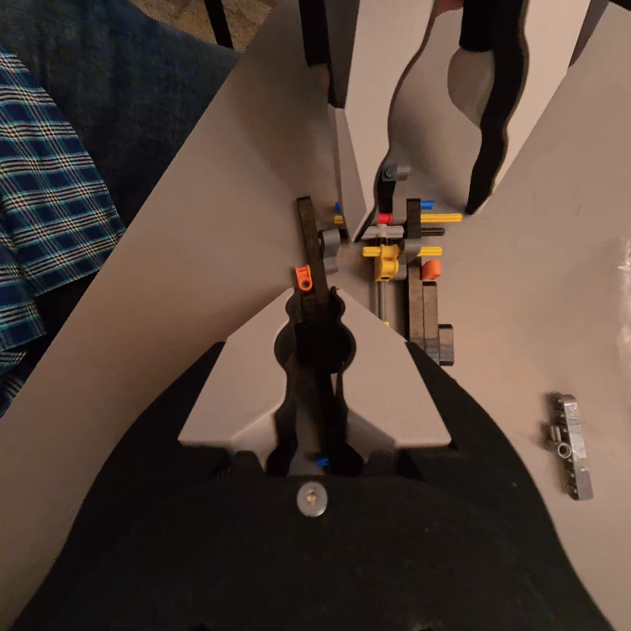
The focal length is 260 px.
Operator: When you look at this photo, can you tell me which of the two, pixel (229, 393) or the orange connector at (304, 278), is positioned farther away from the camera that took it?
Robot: orange connector at (304, 278)
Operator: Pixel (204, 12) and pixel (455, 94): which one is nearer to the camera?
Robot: pixel (455, 94)
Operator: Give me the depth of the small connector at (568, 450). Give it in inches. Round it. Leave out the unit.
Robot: 6
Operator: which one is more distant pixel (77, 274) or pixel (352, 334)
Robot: pixel (77, 274)
